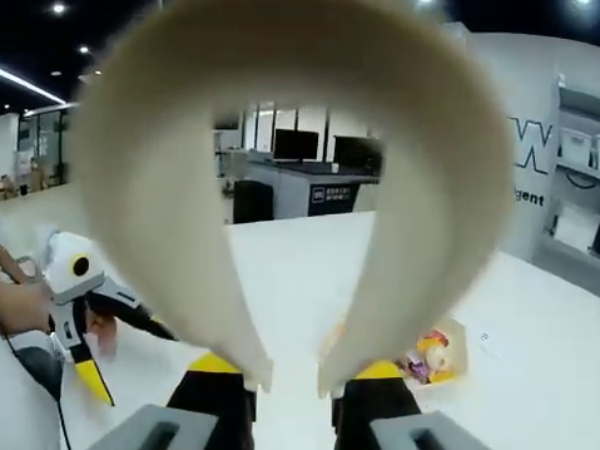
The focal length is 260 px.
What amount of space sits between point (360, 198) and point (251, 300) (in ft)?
7.465

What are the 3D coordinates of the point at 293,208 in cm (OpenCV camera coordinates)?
(-6.0, -15.9, 257.3)

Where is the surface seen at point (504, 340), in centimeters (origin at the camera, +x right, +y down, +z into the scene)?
(36.6, 20.1, 33.0)

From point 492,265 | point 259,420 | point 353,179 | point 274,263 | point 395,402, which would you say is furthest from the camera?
point 353,179

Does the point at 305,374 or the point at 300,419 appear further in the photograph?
the point at 305,374

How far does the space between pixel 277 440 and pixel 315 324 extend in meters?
0.207

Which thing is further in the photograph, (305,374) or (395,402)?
(305,374)

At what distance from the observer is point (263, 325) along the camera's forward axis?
14.75 inches

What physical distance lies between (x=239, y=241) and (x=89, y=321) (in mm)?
469

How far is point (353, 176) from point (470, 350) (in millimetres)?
2267

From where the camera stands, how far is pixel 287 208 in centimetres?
266.7

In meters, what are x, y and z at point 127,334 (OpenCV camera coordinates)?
(-0.250, 0.158, 0.298)

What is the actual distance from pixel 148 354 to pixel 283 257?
38.8 centimetres

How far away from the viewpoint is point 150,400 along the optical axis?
0.208m

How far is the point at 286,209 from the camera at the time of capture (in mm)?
2686

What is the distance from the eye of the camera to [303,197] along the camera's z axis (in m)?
2.426

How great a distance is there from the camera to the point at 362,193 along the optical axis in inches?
100.68

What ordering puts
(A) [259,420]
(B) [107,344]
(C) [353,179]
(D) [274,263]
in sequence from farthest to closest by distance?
(C) [353,179]
(D) [274,263]
(B) [107,344]
(A) [259,420]

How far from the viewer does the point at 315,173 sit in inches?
94.04

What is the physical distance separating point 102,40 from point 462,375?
3864 millimetres

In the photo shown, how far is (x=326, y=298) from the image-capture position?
46.0 centimetres

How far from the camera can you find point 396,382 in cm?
7.5
